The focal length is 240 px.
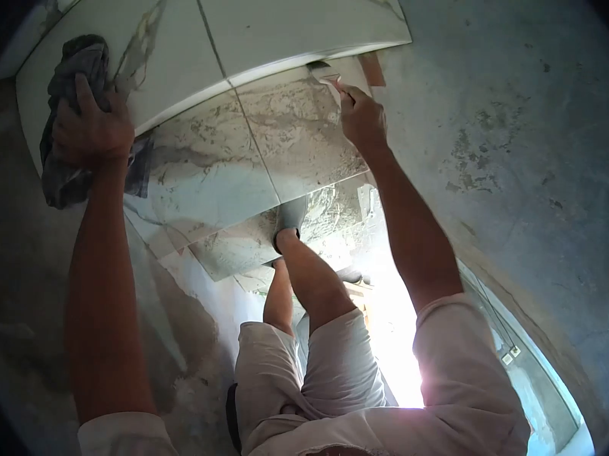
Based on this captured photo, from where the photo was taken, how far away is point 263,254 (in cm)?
87.8

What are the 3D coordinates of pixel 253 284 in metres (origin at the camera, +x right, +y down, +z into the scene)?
(-0.278, 0.301, 1.215)

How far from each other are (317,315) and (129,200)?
0.50 metres

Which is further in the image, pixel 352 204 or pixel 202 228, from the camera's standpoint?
pixel 352 204

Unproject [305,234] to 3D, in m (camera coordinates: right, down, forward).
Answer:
(0.004, 0.023, 0.872)

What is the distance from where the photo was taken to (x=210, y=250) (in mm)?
809

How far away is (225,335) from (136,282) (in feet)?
1.35

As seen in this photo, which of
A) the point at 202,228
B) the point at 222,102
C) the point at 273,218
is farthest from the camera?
the point at 273,218

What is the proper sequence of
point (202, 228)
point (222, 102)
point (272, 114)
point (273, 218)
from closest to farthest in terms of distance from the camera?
1. point (222, 102)
2. point (272, 114)
3. point (202, 228)
4. point (273, 218)

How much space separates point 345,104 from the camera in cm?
34.1

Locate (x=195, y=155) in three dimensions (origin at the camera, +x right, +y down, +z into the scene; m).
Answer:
(-0.239, -0.158, 0.454)

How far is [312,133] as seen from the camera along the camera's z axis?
0.50 m

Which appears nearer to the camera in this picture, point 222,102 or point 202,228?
point 222,102

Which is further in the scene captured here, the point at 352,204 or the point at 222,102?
the point at 352,204

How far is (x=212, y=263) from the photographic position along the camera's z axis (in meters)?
0.84

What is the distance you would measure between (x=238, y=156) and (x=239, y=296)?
79.8 cm

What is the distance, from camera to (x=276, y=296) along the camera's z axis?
2.920ft

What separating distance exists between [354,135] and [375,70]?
0.718ft

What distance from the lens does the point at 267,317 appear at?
0.80 metres

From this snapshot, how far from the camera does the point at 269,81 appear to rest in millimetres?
416

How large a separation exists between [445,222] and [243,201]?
465 mm

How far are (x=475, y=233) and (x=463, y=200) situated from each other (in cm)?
7.0

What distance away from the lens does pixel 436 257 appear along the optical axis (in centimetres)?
26.4
